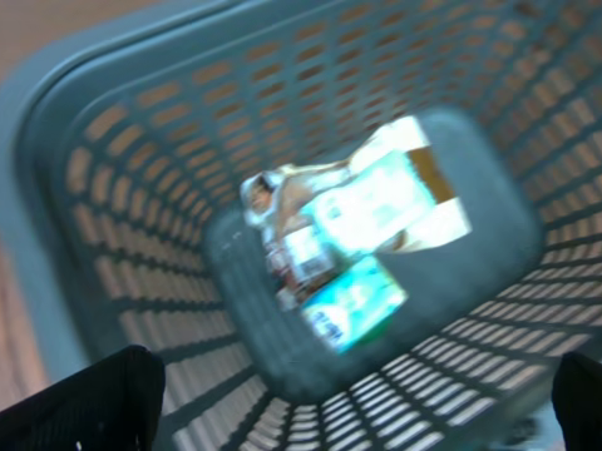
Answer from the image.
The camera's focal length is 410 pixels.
Give an estimate of the overall length of the teal packet near (350, 307). Report lengths in centimetres.
7.8 centimeters

To grasp the teal packet near (350, 307), what opening width is needed in centimetres?
5.3 centimeters

Depth reading at the teal packet near (350, 307) in centimetres?
33.2 centimeters

From the camera, how far is the basket in centimetres?
36.3 centimeters

